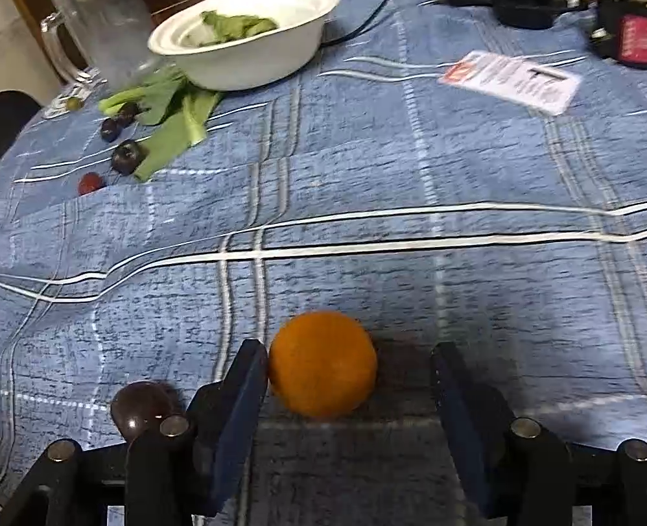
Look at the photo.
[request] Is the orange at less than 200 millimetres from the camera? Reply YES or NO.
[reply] YES
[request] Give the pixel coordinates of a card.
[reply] (x=511, y=80)
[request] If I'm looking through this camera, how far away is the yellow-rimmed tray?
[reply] Yellow-rimmed tray not visible
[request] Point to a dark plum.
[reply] (x=144, y=408)
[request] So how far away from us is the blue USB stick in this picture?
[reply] Not visible
